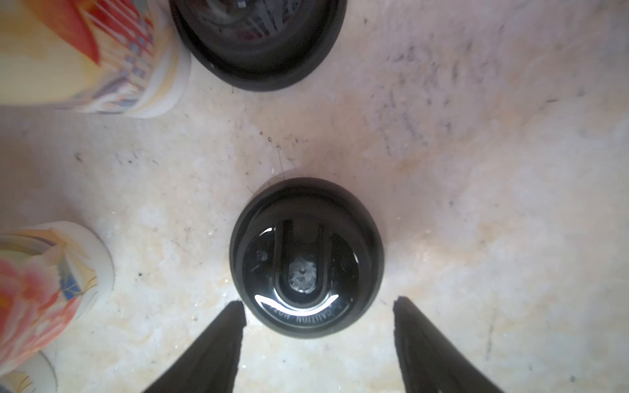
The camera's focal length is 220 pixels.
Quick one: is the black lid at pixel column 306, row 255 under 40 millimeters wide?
no

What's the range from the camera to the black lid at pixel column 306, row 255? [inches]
4.2 inches

